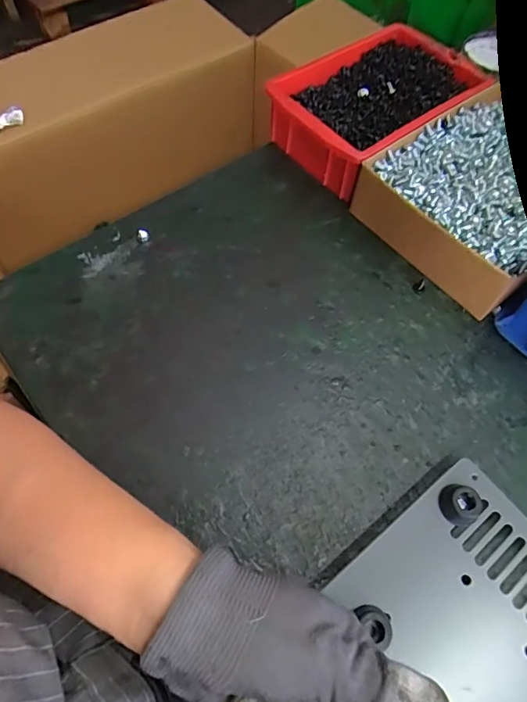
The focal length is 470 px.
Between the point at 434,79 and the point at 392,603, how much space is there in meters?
0.480

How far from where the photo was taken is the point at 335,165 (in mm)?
439

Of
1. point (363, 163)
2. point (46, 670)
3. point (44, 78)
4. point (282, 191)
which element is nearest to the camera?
point (46, 670)

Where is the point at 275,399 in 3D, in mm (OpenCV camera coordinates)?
(9, 36, 355)

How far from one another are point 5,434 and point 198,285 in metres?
0.190

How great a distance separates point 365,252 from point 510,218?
11.8 cm

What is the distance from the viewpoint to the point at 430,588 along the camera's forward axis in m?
0.287

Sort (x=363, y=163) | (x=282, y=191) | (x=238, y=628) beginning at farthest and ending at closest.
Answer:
(x=282, y=191) → (x=363, y=163) → (x=238, y=628)

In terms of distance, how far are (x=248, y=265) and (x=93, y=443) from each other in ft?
0.634

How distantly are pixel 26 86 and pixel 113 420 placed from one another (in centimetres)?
66.1

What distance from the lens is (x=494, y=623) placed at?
0.281 metres

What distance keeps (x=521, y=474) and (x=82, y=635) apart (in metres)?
0.318

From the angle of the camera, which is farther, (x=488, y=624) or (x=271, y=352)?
(x=271, y=352)

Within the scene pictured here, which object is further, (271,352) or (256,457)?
(271,352)

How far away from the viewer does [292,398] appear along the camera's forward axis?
1.167ft

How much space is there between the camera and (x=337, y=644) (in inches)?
7.71

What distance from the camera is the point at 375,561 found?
0.962ft

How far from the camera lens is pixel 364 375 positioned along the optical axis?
14.50 inches

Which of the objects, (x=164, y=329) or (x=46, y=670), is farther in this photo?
(x=164, y=329)

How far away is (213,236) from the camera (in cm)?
42.7

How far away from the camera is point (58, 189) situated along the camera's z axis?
74.8 centimetres

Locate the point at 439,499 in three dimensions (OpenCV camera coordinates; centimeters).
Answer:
(11.5, 9.7, 31.0)

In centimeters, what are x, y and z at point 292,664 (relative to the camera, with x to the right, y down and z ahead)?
(1.2, 12.6, 19.0)
